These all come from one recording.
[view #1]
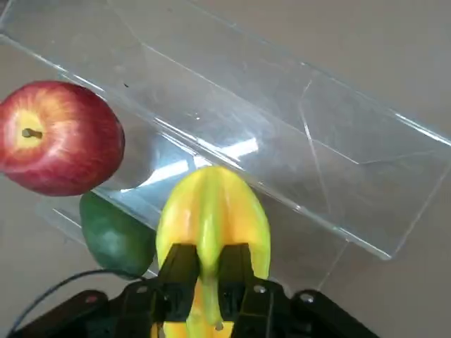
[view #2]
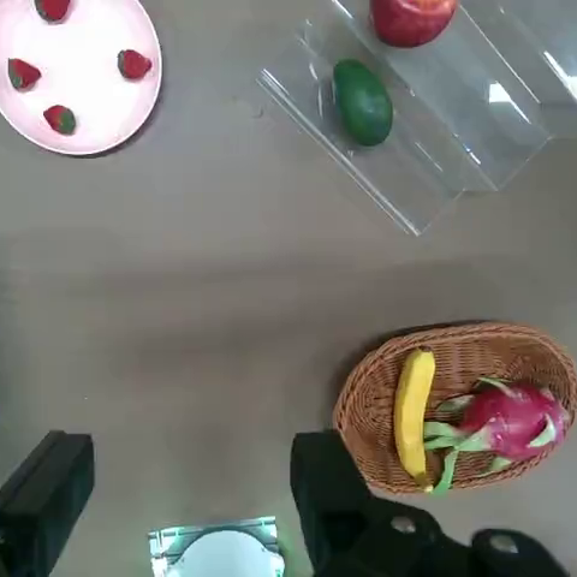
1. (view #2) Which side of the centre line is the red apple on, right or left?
right
